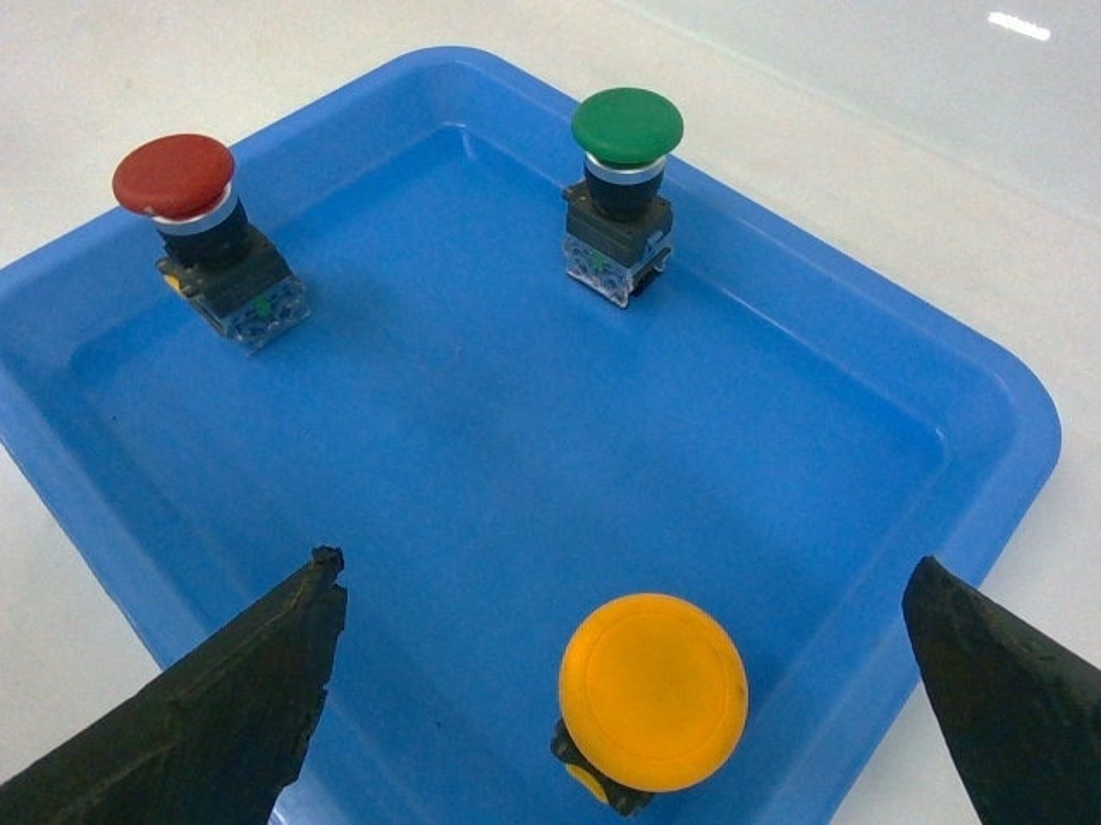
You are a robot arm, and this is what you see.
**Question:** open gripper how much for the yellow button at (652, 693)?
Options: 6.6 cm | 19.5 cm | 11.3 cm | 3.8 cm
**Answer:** 3.8 cm

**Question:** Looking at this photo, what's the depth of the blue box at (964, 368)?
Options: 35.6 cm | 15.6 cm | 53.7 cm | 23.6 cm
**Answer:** 23.6 cm

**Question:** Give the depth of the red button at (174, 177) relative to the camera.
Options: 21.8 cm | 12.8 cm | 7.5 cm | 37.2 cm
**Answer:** 21.8 cm

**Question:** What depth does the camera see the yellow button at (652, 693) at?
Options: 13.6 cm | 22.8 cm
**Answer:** 13.6 cm

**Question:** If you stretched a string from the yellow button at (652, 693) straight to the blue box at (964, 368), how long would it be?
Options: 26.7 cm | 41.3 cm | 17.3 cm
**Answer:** 17.3 cm

